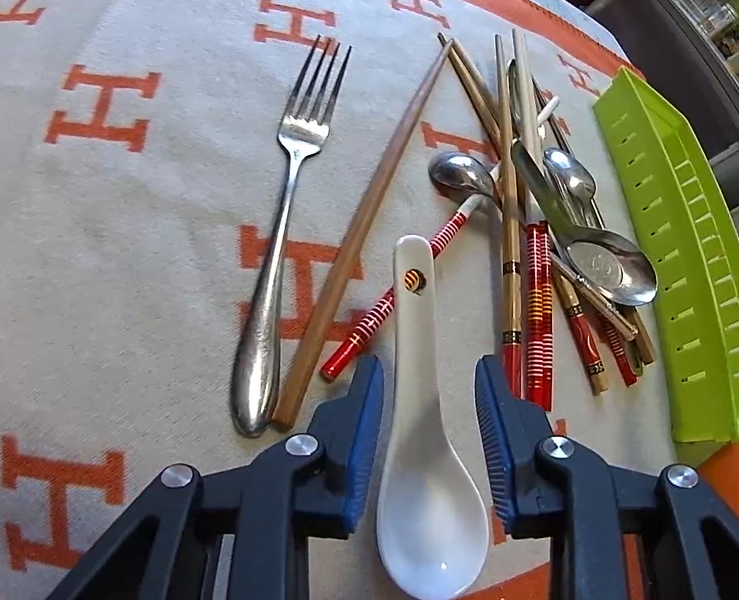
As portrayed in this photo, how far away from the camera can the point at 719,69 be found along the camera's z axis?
48.3 cm

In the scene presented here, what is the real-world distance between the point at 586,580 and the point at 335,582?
0.320 ft

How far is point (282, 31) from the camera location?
0.181 meters

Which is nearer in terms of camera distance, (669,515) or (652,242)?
(669,515)

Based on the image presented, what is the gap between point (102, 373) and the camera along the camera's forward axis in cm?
10.9

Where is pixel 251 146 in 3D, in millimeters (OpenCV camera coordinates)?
(-49, -60, 154)

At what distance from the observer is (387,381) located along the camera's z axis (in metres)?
0.149

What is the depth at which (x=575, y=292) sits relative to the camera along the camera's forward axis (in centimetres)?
19.0

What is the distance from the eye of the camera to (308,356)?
135mm

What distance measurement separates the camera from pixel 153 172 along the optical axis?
0.135 meters

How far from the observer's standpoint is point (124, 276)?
0.121 metres

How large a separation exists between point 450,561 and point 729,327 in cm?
30.0

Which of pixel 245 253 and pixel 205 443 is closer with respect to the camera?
pixel 205 443

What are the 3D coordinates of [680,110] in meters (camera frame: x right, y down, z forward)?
(0.622, -0.379, 0.599)

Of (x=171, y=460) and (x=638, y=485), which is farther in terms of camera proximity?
(x=171, y=460)

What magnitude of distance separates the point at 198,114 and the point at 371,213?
84mm

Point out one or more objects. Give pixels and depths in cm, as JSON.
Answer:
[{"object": "white ceramic spoon", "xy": [426, 414], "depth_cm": 12.8}, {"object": "fork", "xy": [277, 242], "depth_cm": 14.4}, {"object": "brown chopstick", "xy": [356, 233], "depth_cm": 15.8}]

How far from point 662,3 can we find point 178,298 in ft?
3.433
